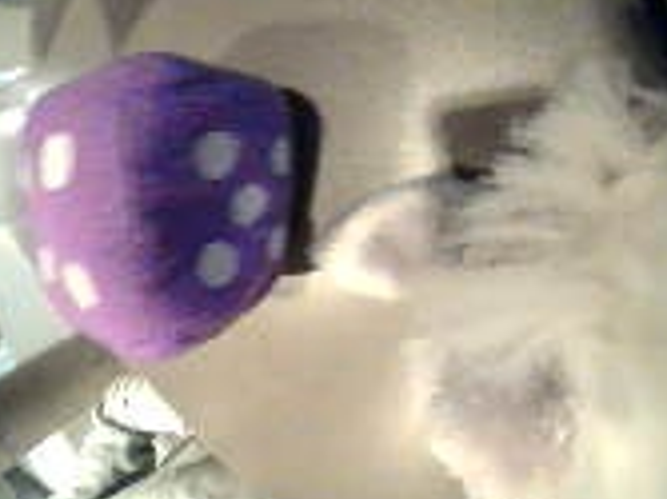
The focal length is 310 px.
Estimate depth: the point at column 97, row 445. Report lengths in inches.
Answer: 14.2 in
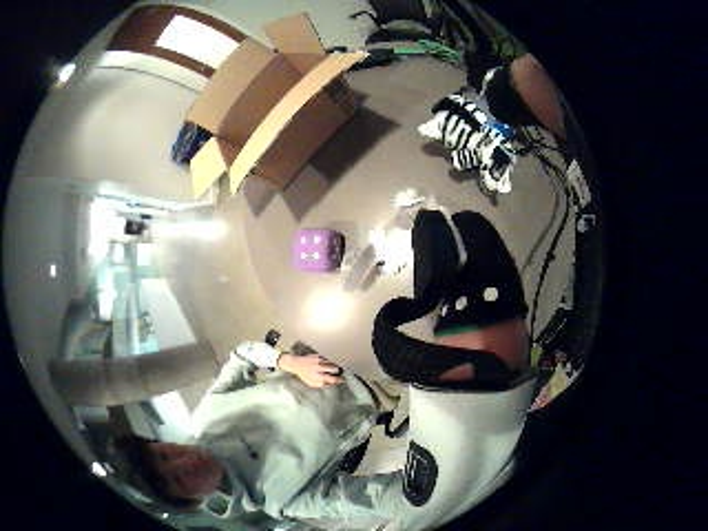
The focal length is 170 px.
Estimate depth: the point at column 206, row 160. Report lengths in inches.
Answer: 13.6 in
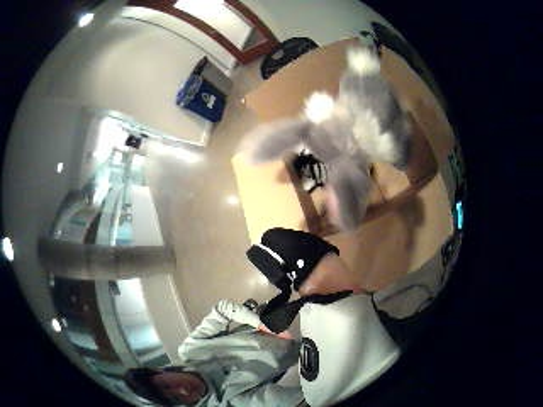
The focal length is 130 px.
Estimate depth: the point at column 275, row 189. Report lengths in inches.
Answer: 9.0 in
